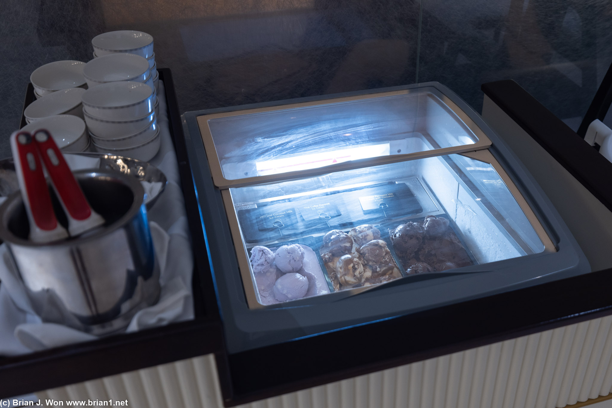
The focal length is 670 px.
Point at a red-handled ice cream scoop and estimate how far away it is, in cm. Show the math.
Location: (35, 189)
Endpoints: (18, 131), (49, 241)
Size in the image = √((49 - 18)² + (241 - 131)²) = 114 px
Actual size ≈ 13.1 cm
Distance = focal length × actual size / size in the image = 670 × 13.1 / 114 = 77.0 cm
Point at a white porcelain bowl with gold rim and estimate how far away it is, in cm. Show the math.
Location: (119, 100)
Endpoints: (82, 102), (155, 98)
Size in the image = √((155 - 82)² + (102 - 98)²) = 73 px
Actual size ≈ 12.3 cm
Distance = focal length × actual size / size in the image = 670 × 12.3 / 73 = 112.9 cm
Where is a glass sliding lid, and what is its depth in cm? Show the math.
Location: (376, 227)
Endpoints: (234, 244), (528, 207)
Size in the image = √((528 - 234)² + (244 - 207)²) = 296 px
Actual size ≈ 57.2 cm
Distance = focal length × actual size / size in the image = 670 × 57.2 / 296 = 129.5 cm
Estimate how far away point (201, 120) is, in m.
1.491
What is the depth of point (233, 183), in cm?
128.4
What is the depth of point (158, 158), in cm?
114.8
